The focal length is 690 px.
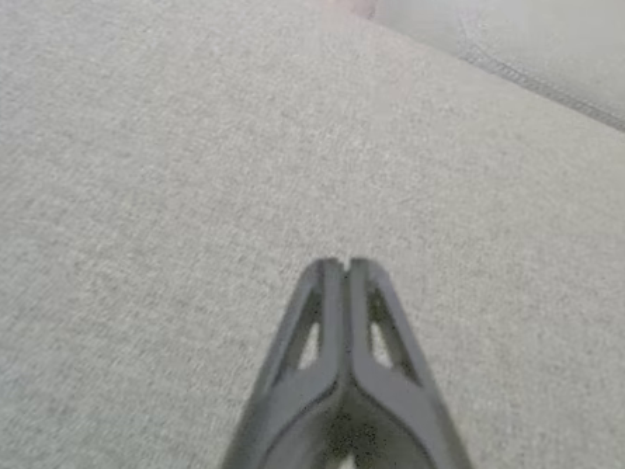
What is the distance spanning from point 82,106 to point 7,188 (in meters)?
0.054

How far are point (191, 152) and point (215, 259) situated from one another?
0.053 m

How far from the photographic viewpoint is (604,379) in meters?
0.234

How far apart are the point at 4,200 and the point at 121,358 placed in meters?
0.062

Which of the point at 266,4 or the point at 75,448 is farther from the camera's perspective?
the point at 266,4

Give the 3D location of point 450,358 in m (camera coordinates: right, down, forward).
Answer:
(0.044, 0.040, 0.217)

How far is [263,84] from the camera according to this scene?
306mm

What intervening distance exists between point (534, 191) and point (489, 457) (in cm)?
16.1

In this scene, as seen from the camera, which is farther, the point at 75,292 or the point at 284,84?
the point at 284,84

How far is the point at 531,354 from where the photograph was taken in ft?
0.757

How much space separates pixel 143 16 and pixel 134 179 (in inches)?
5.00

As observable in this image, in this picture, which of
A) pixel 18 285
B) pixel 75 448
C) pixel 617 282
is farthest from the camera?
pixel 617 282

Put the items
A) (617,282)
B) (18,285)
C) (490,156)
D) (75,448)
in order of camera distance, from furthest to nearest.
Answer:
1. (490,156)
2. (617,282)
3. (18,285)
4. (75,448)

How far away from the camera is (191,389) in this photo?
0.174 meters

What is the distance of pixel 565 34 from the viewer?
27.19 inches

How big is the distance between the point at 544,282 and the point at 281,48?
6.82 inches

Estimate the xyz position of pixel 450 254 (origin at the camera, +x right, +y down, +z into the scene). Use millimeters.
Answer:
(52, 8, 258)

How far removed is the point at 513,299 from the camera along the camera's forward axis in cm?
25.1

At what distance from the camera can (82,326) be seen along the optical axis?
0.177 m

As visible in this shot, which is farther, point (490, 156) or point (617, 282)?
point (490, 156)

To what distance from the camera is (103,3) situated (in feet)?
1.026

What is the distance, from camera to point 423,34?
2.404 feet

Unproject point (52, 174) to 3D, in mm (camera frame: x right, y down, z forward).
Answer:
(-79, -18, 212)
